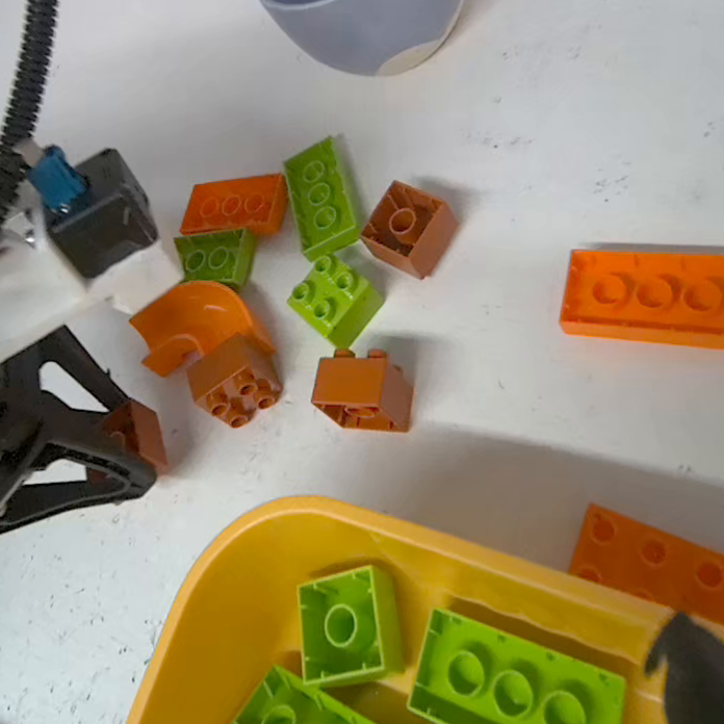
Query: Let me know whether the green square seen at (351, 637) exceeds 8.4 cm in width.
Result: no
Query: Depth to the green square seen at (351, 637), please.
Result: 25 cm
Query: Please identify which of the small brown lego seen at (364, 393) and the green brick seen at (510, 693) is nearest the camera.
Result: the green brick
